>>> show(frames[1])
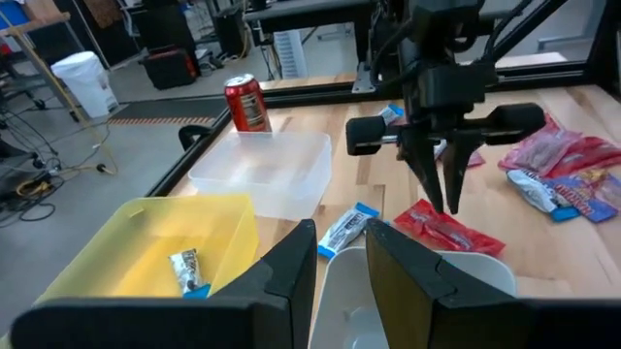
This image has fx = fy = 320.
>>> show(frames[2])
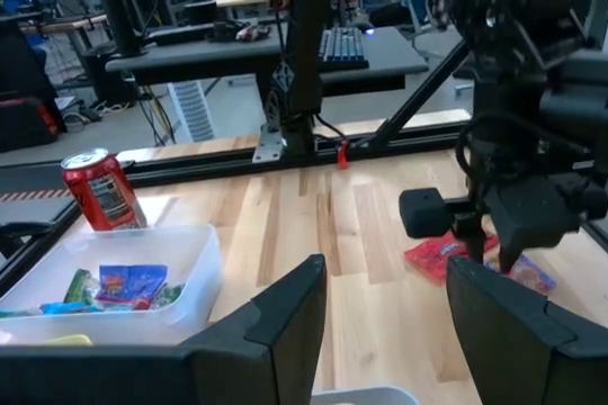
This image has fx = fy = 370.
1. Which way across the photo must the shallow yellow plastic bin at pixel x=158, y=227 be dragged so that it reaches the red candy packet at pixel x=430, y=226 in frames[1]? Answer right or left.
Right.
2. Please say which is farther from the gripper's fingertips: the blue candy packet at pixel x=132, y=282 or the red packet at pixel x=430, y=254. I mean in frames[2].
The blue candy packet.
